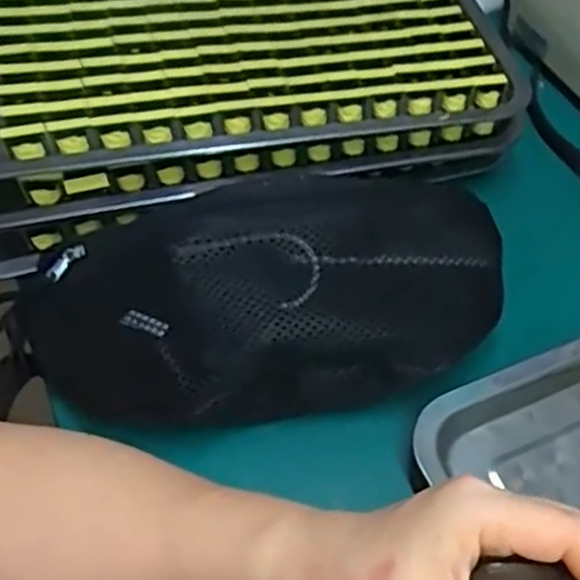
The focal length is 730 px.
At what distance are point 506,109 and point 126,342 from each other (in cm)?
28.9

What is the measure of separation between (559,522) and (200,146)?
0.305 m

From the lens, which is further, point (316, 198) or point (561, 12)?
point (561, 12)

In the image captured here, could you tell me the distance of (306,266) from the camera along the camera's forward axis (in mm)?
417

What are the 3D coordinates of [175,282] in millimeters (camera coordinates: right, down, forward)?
(-61, -3, 404)

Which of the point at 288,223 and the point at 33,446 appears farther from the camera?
the point at 288,223

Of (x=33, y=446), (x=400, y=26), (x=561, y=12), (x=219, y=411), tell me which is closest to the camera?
(x=33, y=446)

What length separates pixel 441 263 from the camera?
42.2 centimetres

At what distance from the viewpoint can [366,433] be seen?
0.415 m

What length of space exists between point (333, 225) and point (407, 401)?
10.9 cm

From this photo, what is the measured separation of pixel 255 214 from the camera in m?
0.404

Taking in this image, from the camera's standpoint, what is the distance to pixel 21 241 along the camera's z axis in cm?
46.2

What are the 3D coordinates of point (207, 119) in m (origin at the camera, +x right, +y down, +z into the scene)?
(-0.048, -0.102, 0.460)

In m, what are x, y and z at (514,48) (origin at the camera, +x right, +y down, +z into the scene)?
(0.199, -0.211, 0.646)

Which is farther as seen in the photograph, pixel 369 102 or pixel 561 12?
pixel 561 12

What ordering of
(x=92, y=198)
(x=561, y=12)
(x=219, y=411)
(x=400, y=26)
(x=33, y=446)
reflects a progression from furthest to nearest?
(x=561, y=12) > (x=400, y=26) > (x=92, y=198) > (x=219, y=411) > (x=33, y=446)

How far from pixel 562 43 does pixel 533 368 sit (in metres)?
0.316

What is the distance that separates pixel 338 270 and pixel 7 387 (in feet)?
0.720

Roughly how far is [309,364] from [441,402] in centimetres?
7.8

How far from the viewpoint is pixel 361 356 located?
391mm

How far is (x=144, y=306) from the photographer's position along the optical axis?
409 mm

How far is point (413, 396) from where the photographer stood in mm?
411

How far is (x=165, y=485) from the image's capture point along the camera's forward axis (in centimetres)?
31.2
